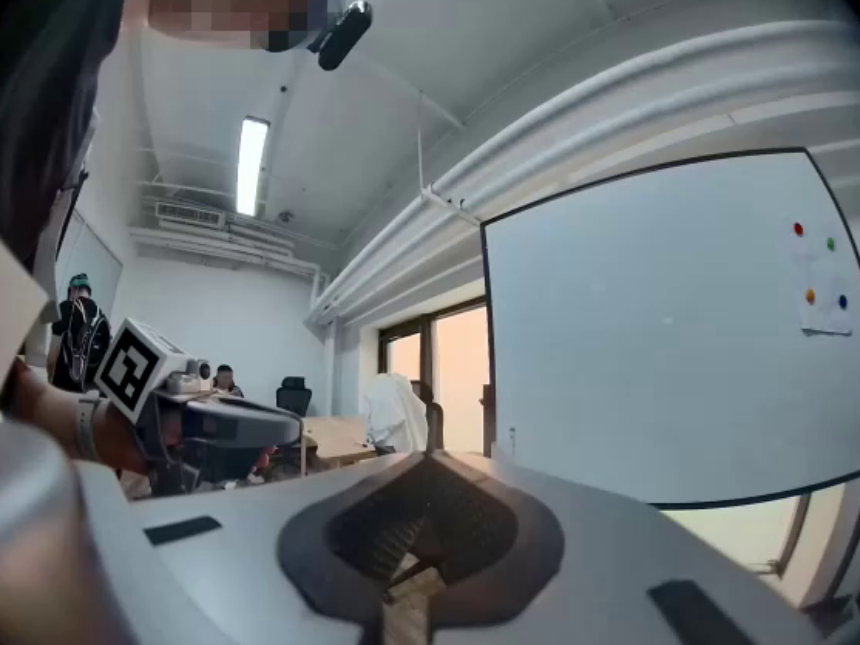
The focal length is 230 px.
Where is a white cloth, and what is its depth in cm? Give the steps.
Pixel: (396, 412)
Edge pixels: (366, 412), (425, 412)
Size in pixels = 425 - 366 = 59 px
Physical size ≈ 33.1 cm
Depth = focal length · physical size / size in pixels = 230 · 33.1 / 59 = 129.0 cm
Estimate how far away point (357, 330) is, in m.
2.807
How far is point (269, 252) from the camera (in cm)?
261.2
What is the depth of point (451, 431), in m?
1.896
